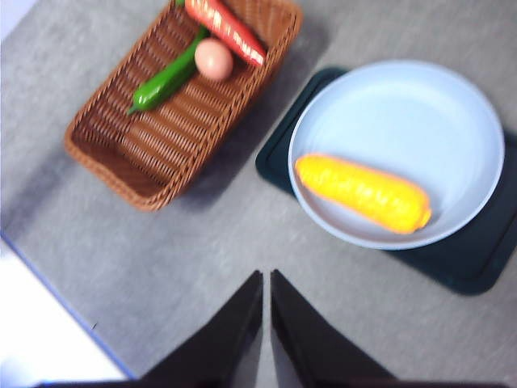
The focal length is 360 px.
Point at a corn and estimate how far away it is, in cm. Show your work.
Location: (388, 200)
Opposite edges: (300, 157), (428, 219)
Size in pixels = √((428 - 300)² + (219 - 157)²) = 142 px
Actual size ≈ 13.3 cm
Depth = focal length × actual size / size in pixels = 360 × 13.3 / 142 = 33.7 cm
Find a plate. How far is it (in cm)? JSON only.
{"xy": [408, 119], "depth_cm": 38.9}
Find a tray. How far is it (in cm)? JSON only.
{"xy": [467, 262], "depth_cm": 33.2}
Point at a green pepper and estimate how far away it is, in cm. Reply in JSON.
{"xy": [167, 81], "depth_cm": 47.2}
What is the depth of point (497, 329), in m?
0.309
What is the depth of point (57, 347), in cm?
42.5
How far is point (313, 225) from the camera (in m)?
0.389
